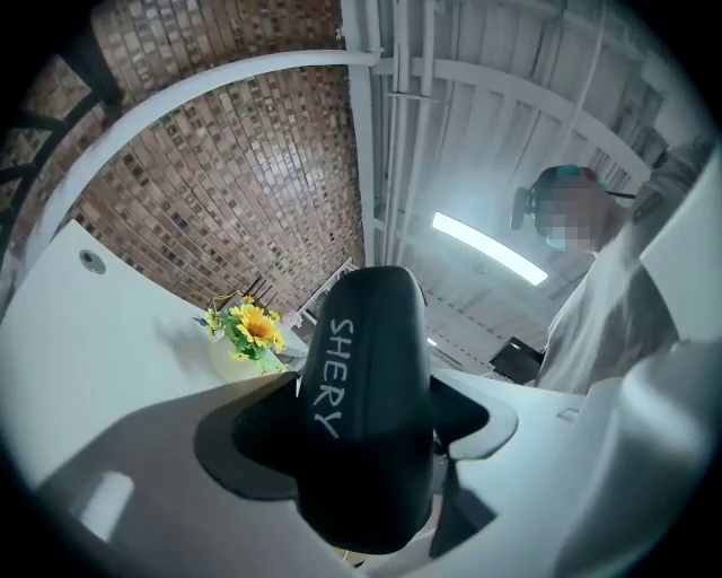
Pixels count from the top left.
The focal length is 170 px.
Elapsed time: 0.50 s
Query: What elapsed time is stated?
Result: 0.50 s
Query: Measure the spot at pixel (368, 371) to the spot at (387, 165), straight line. Give it in meters. Tell me briefly.
Result: They're about 2.43 meters apart.
Query: Of the spot at (447, 282) and the spot at pixel (368, 371), which has the smaller depth? Tell me briefly.
Result: Pretty sure it's the spot at pixel (368, 371).
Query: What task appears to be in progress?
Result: The photo does not make clear which task, if any, is in progress.
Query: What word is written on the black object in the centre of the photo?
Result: The word written on it is "SHERY".
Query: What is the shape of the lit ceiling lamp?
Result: A long, narrow strip
Query: The spot at (335, 206) — depth? Give it in meters. Tell me briefly.
Result: The depth is 1.63 meters.
